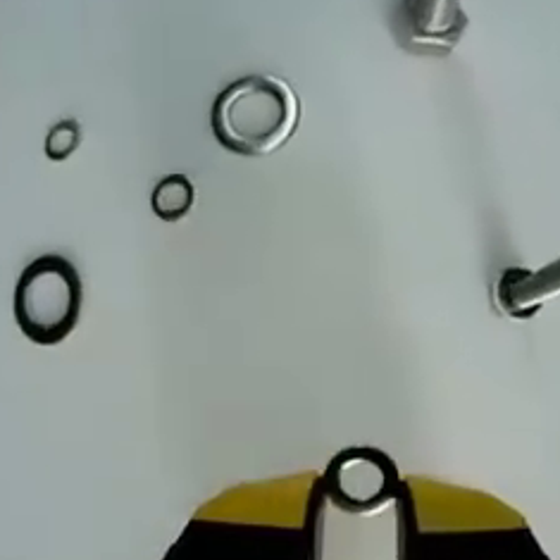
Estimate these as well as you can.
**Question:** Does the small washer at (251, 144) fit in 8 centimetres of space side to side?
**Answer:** yes

